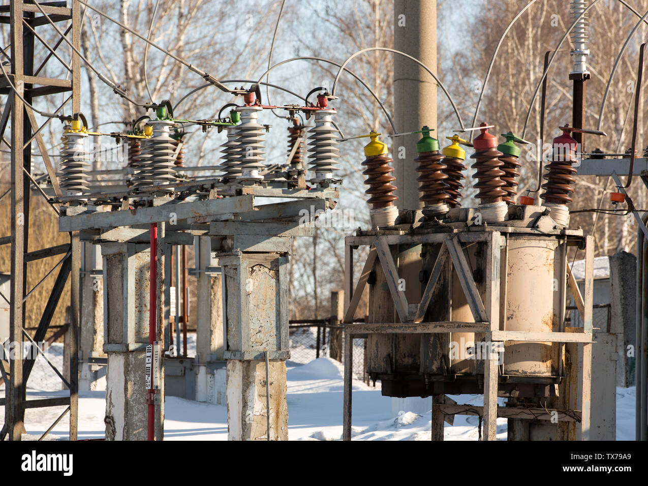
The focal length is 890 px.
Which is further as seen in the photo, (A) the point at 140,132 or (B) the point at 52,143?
(B) the point at 52,143

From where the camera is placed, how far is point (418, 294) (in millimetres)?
8685

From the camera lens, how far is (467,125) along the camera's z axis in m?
32.2

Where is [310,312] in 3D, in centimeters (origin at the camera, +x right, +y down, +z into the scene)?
(-61, 324, 4128)

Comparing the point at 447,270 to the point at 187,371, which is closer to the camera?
the point at 447,270

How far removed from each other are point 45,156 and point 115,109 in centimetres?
1759

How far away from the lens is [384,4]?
29.1 meters

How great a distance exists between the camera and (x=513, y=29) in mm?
30077

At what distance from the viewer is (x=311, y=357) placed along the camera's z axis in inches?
1160

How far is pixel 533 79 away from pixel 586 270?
21996 mm

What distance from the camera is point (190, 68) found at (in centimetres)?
946

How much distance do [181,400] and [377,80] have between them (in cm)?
1496

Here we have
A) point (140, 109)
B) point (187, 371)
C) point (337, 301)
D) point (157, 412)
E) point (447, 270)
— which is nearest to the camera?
point (447, 270)

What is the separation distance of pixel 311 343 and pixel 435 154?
24716 millimetres

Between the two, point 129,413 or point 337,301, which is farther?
point 337,301

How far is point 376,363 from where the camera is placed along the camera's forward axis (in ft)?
29.2

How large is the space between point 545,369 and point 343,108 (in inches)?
886

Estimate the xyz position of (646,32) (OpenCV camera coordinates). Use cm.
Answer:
(977, -637, 2699)

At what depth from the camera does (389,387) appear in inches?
350

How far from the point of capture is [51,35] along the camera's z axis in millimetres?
27131

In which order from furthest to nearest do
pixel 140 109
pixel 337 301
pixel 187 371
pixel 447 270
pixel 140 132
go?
pixel 140 109 → pixel 337 301 → pixel 187 371 → pixel 140 132 → pixel 447 270

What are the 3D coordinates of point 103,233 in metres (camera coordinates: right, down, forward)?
(-2.64, -0.12, 10.67)

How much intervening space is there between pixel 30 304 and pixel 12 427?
76.1ft
